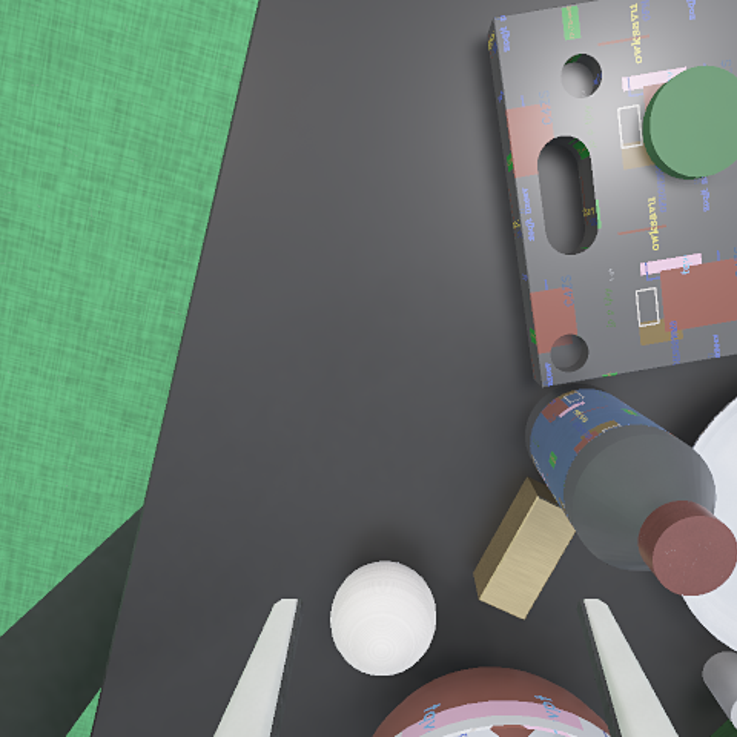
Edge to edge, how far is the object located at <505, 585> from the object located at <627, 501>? 0.5 centimeters
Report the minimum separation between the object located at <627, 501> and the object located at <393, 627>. 8.9 centimeters
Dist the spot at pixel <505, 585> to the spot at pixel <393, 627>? 6.8 centimeters
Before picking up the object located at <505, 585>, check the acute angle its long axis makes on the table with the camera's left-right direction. 64°
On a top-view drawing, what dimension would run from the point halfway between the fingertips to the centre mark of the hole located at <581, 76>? 18.8 centimeters
